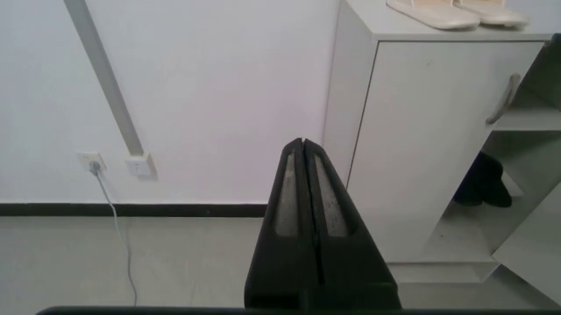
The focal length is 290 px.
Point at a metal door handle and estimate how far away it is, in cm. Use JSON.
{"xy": [507, 97], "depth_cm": 51.0}
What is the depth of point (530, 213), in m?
0.779
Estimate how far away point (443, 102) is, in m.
0.522
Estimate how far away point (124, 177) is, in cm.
105.5
